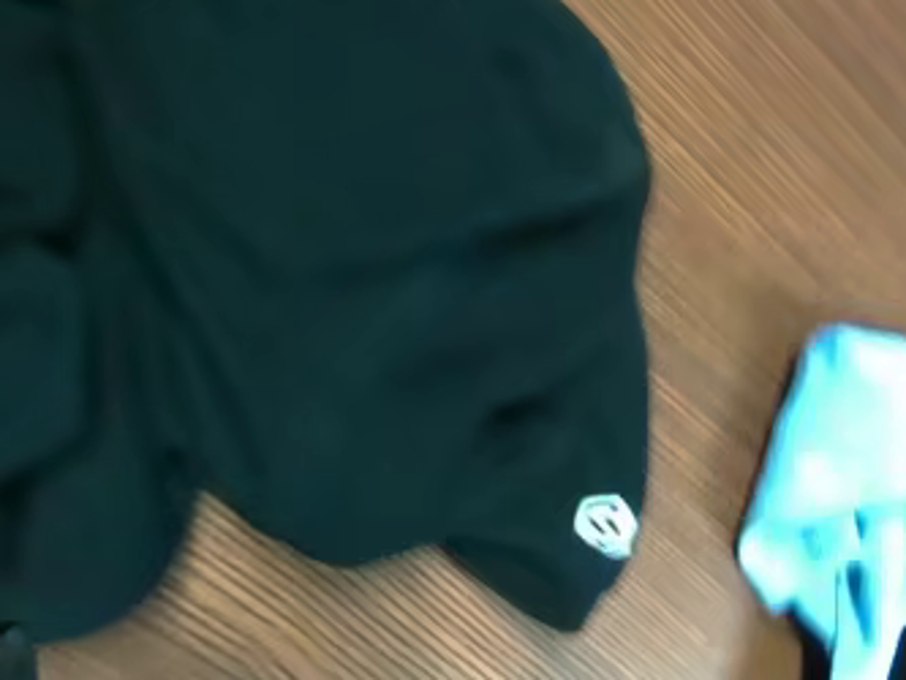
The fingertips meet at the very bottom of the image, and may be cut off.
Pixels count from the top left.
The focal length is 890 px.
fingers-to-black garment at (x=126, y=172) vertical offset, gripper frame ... 0.03 m up
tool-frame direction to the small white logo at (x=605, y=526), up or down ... down
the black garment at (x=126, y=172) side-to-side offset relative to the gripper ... 0.07 m left
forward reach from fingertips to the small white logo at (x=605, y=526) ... 0.13 m
